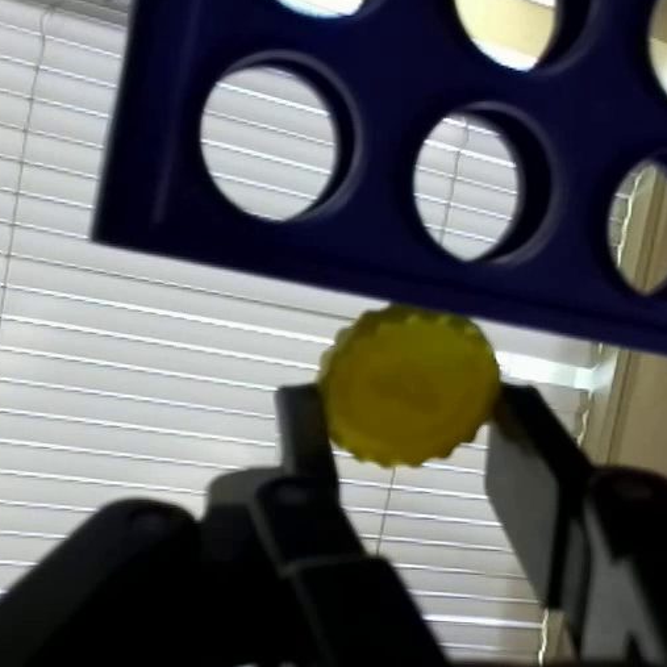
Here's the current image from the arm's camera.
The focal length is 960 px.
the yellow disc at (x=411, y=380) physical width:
0.030 m
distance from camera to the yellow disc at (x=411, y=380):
0.160 m
